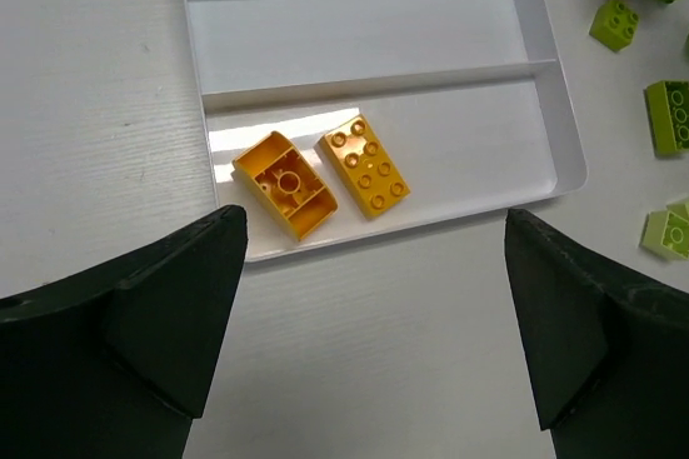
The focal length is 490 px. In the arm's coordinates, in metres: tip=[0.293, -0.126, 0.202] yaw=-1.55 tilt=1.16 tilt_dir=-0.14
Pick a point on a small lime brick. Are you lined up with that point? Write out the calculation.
Small lime brick: pixel (615, 24)
Going straight down, the gripper lands at: (286, 253)
Offset right in the image ≈ 0.267 m
Offset up in the image ≈ 0.200 m
Image right, in the arm's axes = (cos(yaw), sin(yaw)) = (cos(-1.55), sin(-1.55)) = (0.021, -1.000)
Image up, in the arm's axes = (-sin(yaw), cos(yaw)) = (1.000, 0.021)
Move = offset right × image right + offset up × image up = 0.267 × (0.021, -1.000) + 0.200 × (1.000, 0.021) = (0.206, -0.263) m
Goal = tip + move = (0.293, -0.126) + (0.206, -0.263) = (0.499, -0.389) m
Length of the move = √(0.206² + (-0.263)²) = 0.334 m
Lined up (within 0.02 m)? 0.334 ≥ 0.02, so no
